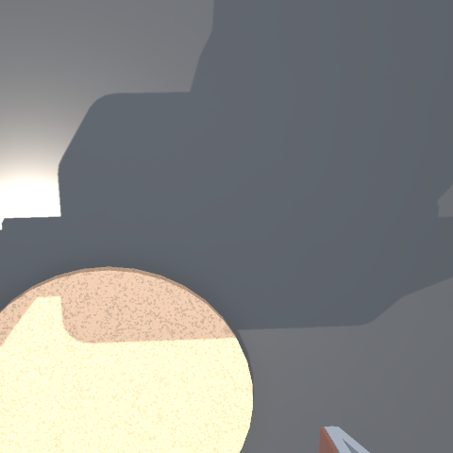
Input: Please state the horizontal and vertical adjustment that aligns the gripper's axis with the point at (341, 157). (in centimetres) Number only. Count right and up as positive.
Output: +7.1, +7.0
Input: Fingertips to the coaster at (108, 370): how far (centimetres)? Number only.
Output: 4.6
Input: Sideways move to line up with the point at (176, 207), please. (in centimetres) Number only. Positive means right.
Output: +1.7
